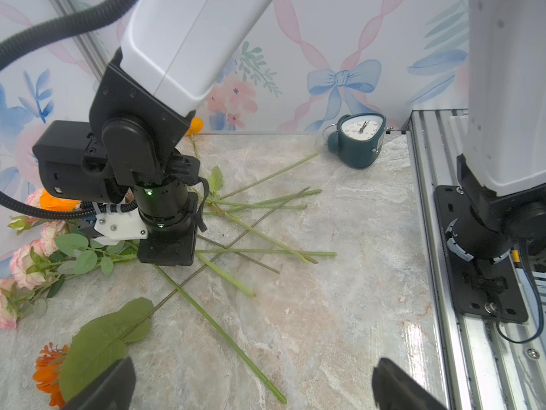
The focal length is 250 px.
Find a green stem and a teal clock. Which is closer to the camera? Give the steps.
Green stem: pixel (225, 335), depth ~ 32.8 cm
Teal clock: pixel (356, 138), depth ~ 43.4 cm
Compare the depths: 32.8 < 43.4
Answer: green stem
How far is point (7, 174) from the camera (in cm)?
47.1
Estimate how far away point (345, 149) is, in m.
0.46
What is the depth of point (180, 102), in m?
0.17
